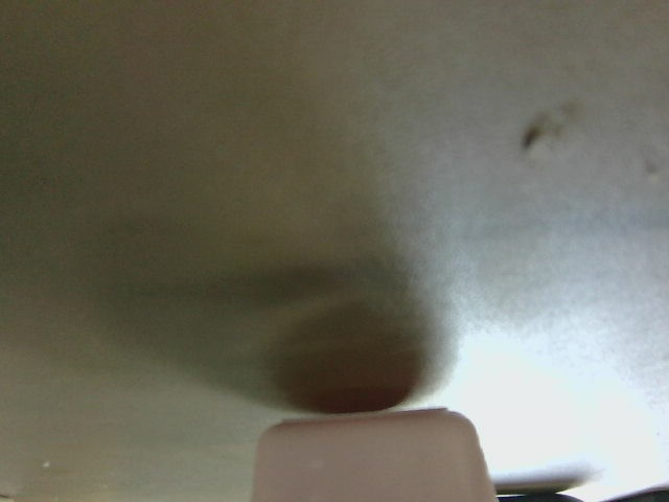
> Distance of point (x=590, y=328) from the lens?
10.2 centimeters
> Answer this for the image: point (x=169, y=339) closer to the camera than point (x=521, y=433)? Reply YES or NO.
YES
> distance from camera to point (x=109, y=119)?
4.9 centimeters
